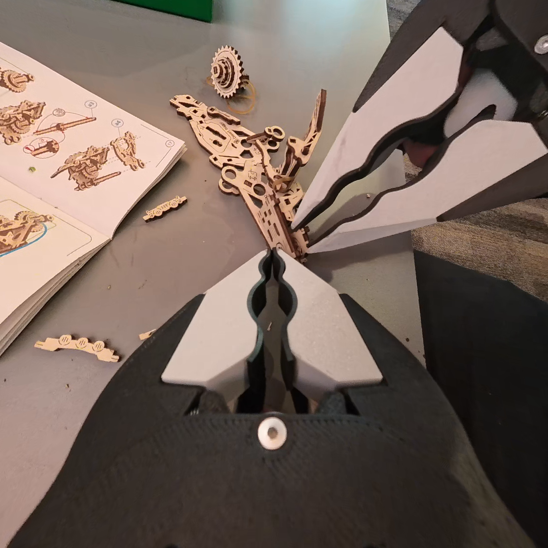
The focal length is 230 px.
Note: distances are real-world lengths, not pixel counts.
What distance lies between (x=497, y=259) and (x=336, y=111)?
1.445 metres

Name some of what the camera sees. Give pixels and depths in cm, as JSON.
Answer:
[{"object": "open instruction booklet", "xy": [74, 166], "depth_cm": 15.3}, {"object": "toothed gear", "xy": [227, 74], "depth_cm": 19.1}]

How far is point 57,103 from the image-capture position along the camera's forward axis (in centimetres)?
16.5

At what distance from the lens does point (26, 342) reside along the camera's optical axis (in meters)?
0.124

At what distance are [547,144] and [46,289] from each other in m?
0.237

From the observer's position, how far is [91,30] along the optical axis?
20.3 cm

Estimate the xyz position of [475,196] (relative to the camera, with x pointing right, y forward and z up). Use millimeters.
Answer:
(86, 97, 33)

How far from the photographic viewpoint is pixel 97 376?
0.126 m

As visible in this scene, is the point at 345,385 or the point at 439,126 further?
the point at 439,126

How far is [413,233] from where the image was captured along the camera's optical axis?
112.2cm

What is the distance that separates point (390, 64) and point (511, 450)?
0.819ft

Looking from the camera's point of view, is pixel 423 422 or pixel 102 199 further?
pixel 102 199

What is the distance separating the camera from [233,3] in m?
0.259

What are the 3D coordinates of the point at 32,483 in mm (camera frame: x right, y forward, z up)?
(-113, 108, -98)

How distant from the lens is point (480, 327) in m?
0.193

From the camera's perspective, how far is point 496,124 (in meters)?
0.091

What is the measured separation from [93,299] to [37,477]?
0.086 meters

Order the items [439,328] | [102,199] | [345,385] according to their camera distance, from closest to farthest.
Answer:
[345,385], [102,199], [439,328]
